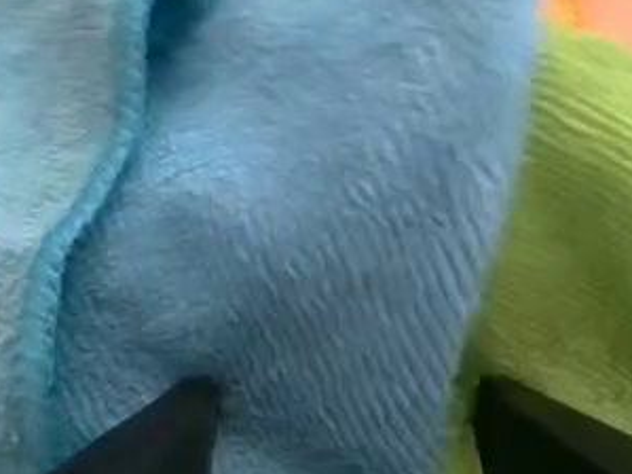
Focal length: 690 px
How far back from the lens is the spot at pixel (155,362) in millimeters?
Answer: 102 mm
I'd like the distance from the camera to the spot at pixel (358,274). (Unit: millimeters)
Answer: 97 mm
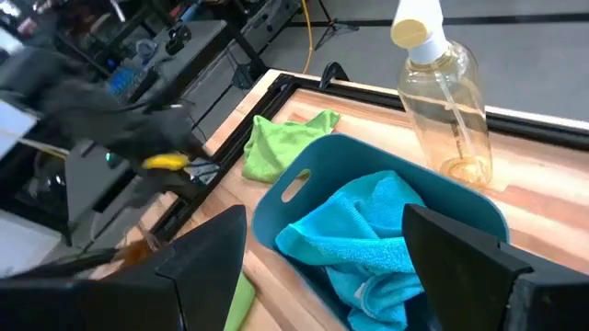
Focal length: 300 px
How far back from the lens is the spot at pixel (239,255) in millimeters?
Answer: 98 mm
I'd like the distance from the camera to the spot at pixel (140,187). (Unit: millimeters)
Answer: 410 mm
